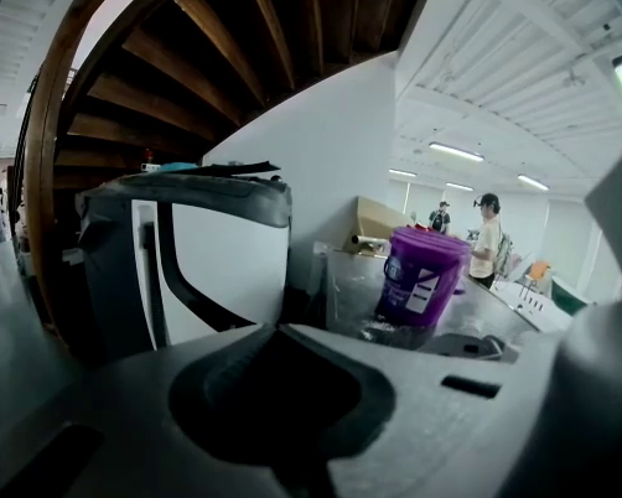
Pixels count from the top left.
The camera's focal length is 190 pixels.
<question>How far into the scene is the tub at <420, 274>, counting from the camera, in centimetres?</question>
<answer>31.8 cm.</answer>
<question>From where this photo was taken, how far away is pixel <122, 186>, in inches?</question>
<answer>11.8 in.</answer>
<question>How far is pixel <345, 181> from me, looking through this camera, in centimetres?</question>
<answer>155.7 cm.</answer>
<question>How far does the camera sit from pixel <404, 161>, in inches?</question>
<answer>179.7 in.</answer>
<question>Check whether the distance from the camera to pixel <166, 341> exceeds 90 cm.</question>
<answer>No.</answer>
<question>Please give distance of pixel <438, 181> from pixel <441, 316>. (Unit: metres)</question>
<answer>6.175 m.</answer>
